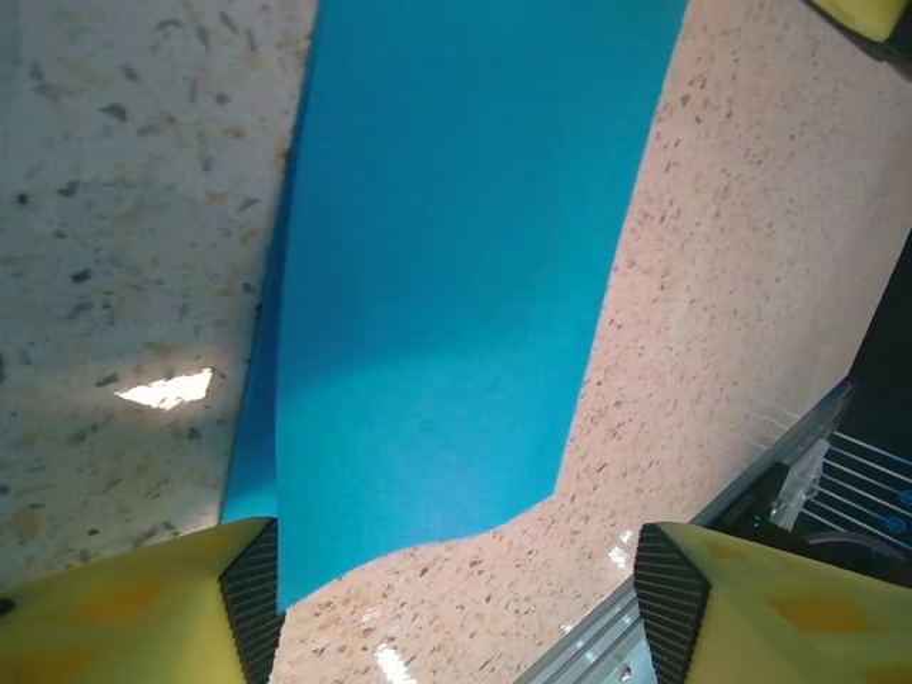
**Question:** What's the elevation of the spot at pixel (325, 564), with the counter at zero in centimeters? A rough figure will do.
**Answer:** 0 centimetres

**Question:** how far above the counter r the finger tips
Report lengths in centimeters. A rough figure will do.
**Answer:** 4 centimetres

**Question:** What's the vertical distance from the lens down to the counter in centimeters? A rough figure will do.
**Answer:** 8 centimetres

